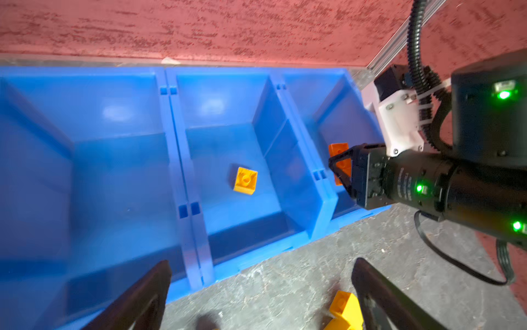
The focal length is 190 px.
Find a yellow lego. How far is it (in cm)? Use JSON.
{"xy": [246, 176], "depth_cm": 29.5}
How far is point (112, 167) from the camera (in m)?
0.27
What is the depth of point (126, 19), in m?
0.32
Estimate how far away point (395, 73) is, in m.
0.20
